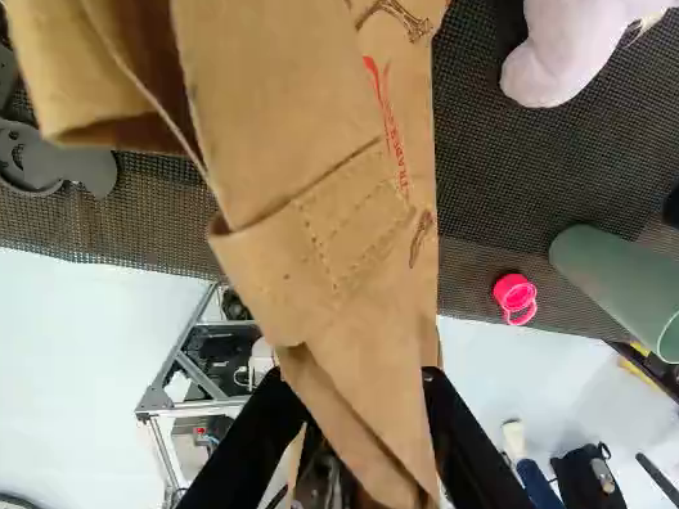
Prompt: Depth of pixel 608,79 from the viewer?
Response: 0.315 meters.

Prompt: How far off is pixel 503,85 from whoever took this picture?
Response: 0.300 meters.

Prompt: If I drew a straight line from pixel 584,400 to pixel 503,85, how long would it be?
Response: 2.059 meters.

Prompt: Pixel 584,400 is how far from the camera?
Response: 1.648 meters.

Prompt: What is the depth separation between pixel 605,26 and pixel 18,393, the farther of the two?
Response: 1.056 meters.

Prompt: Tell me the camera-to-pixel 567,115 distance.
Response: 0.331 meters.

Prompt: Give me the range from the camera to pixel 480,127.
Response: 0.331 meters.

